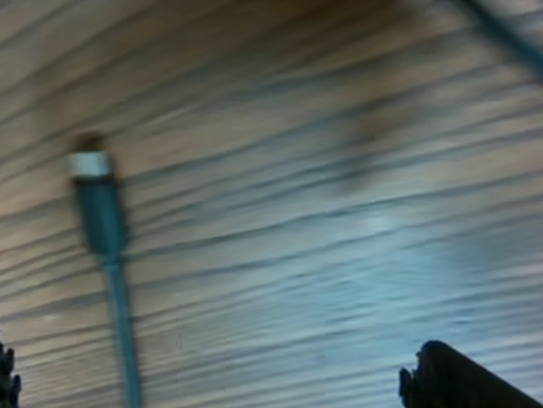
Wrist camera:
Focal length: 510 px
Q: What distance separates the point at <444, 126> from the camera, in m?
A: 0.118 m
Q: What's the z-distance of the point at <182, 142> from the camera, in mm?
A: 120 mm
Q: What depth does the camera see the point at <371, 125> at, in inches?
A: 4.6 in
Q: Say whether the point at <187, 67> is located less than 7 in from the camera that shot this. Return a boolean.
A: true
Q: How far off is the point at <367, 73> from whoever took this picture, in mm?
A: 112 mm
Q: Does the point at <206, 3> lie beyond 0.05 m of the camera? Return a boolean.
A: true
